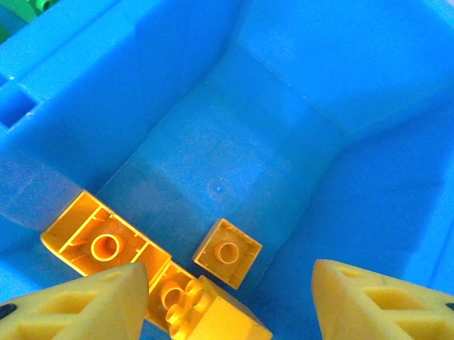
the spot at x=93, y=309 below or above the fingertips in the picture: Below.
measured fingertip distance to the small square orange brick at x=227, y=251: 8.4 centimeters.
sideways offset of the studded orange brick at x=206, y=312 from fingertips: Left: 1.1 centimeters.
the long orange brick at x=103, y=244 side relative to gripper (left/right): Left.
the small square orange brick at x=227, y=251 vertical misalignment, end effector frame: Down: 4.9 centimeters.
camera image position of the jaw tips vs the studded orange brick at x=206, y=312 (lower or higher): Higher.
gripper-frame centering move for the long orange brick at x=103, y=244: Left: 6.5 centimeters / down: 2.3 centimeters.
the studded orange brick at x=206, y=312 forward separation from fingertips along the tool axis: 1.9 centimeters.
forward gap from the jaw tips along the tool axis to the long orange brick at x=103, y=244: 4.3 centimeters.
